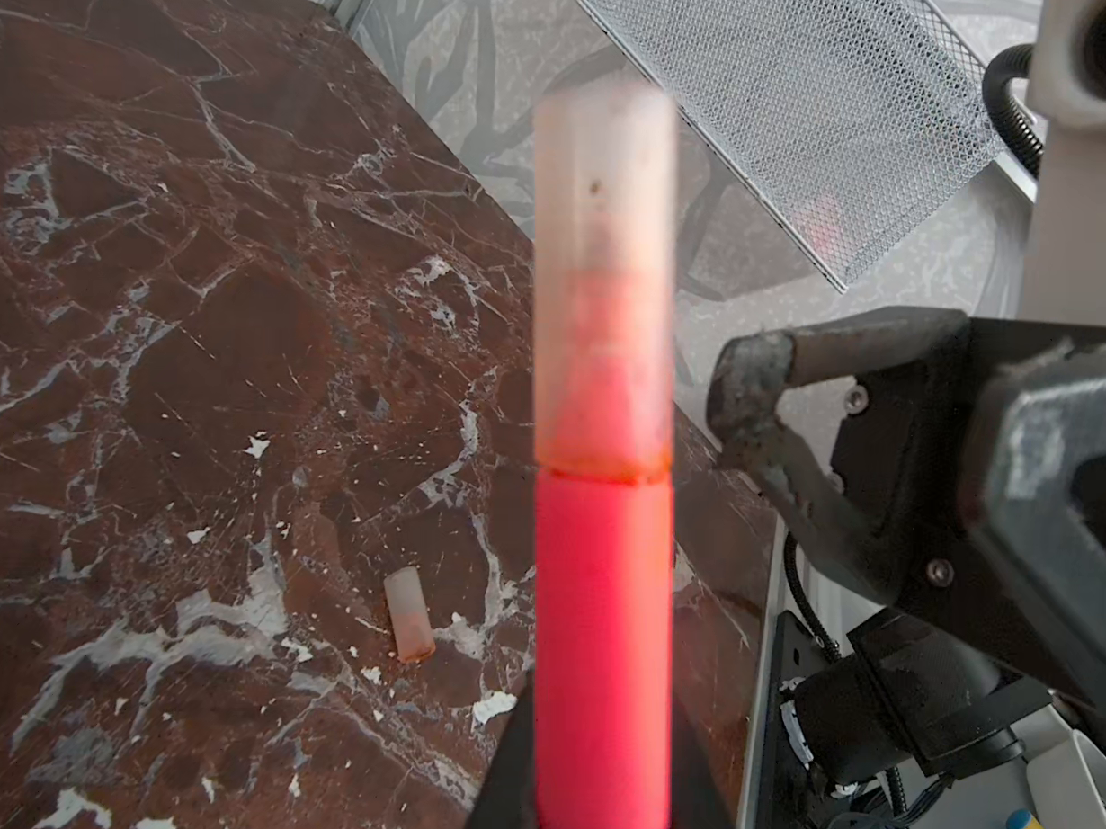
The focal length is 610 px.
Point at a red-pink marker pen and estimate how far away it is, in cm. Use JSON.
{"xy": [603, 129], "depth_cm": 5.6}
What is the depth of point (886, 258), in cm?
61.1
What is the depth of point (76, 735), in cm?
18.2
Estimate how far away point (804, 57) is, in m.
0.56
